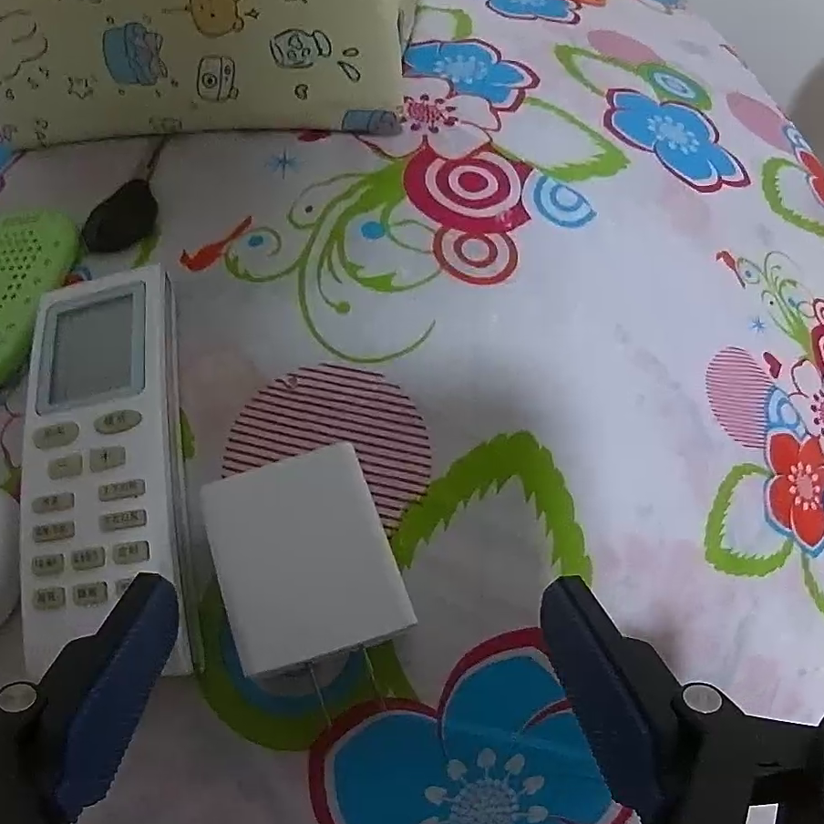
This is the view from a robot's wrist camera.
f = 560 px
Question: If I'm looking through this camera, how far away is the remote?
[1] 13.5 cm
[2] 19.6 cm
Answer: 1

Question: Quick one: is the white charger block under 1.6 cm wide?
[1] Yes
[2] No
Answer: 2

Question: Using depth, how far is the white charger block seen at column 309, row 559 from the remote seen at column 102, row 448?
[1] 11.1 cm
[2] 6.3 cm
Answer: 2

